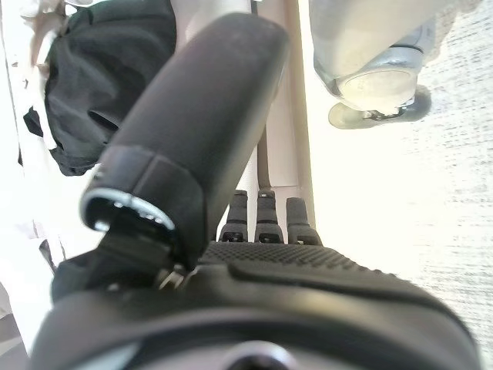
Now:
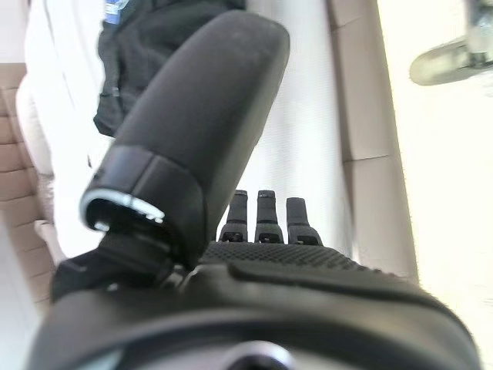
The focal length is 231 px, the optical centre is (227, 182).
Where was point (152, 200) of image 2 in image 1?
on the gripper
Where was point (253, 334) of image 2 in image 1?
on the gripper
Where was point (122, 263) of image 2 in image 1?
on the gripper
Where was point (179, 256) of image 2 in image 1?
on the gripper
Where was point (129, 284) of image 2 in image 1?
on the gripper
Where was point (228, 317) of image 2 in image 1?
on the gripper
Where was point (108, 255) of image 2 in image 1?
on the gripper
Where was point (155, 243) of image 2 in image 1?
on the gripper
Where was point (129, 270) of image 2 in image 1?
on the gripper
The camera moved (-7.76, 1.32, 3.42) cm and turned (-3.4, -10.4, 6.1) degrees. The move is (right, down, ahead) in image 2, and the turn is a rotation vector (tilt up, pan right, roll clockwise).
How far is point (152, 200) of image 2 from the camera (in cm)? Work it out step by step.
In image 1: it moves with the camera, so can't triangulate
Depth by eye ≈ 4.2 cm
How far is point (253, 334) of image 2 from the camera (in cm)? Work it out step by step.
In image 1: it moves with the camera, so can't triangulate
Depth by eye ≈ 4.2 cm
